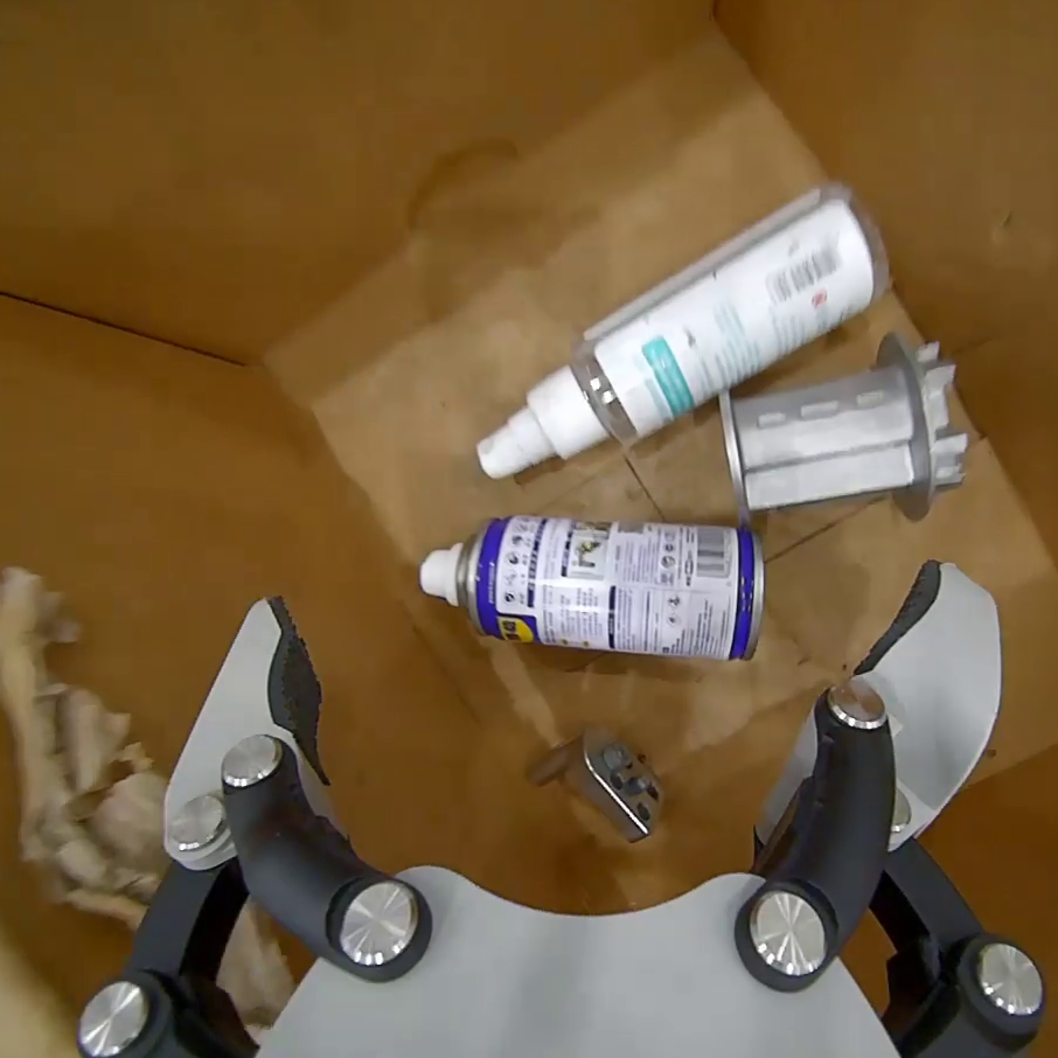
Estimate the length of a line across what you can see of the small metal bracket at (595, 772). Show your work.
Actual size ≈ 4.6 cm
Edges: (554, 747), (660, 813)
Apparent size = √((660 − 554)² + (813 − 747)²) = 125 px
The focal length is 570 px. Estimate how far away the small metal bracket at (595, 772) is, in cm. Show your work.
Depth = focal length × actual size / apparent size = 570 × 4.6 / 125 = 21.0 cm
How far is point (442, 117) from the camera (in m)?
0.170
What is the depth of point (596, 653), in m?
0.223
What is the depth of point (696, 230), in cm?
20.1
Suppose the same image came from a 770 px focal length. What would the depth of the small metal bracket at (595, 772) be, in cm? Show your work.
Depth = focal length × actual size / apparent size = 770 × 4.6 / 125 = 28.3 cm
